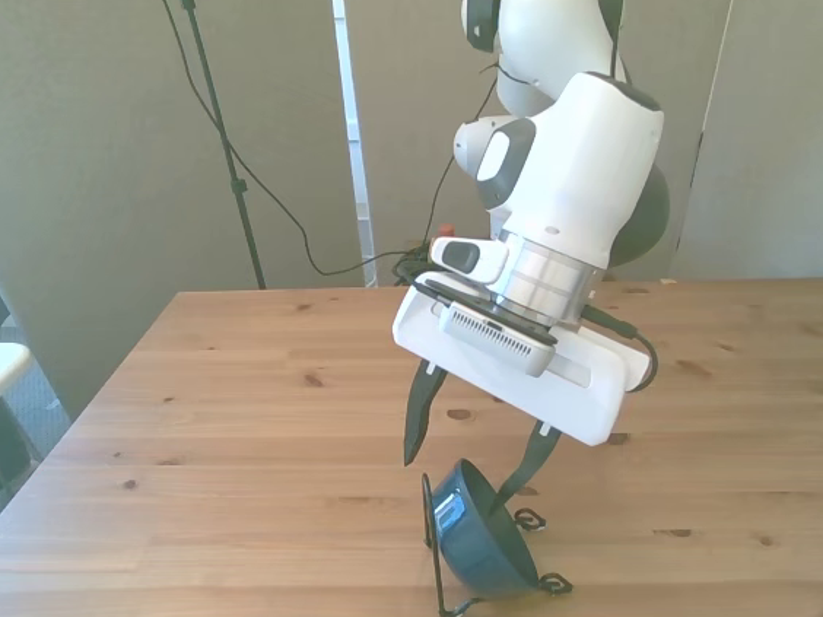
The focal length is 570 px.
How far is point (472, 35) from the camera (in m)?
0.771
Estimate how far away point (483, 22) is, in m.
0.745
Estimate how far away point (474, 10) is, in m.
0.742
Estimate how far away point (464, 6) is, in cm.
75.9
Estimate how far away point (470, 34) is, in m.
0.771
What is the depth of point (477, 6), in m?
0.737
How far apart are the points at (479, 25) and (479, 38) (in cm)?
2.0
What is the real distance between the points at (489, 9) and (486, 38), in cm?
4.4
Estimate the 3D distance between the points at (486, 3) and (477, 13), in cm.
1.8
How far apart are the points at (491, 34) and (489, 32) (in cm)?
0.5
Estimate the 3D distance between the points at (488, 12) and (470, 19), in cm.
3.4
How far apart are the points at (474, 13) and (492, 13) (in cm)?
2.3
